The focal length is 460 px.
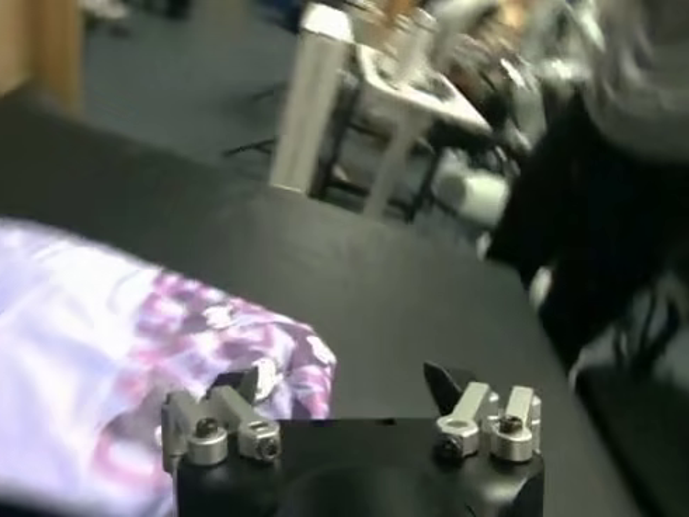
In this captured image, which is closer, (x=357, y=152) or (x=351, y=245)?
(x=351, y=245)

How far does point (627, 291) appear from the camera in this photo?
0.941 meters

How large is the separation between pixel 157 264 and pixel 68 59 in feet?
6.527

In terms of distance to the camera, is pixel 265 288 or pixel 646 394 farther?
pixel 646 394

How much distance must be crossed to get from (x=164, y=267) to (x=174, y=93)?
287.5 centimetres

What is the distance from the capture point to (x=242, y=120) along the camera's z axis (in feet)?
9.612

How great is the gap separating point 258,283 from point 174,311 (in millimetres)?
137

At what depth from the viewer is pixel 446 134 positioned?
7.521 feet

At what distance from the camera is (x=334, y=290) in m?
0.458

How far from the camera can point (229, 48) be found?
4.130 meters

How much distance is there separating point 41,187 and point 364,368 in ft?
1.158

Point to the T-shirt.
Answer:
[52, 351]

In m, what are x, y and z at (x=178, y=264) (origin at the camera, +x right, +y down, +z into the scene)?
(-0.151, 0.006, 0.412)

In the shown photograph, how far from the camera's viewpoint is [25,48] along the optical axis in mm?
2066

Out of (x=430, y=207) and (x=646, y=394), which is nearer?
(x=646, y=394)

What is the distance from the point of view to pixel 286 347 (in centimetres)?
29.2

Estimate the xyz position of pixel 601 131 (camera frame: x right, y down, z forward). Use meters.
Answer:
(0.476, -0.236, 0.884)

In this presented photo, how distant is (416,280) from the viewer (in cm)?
52.0
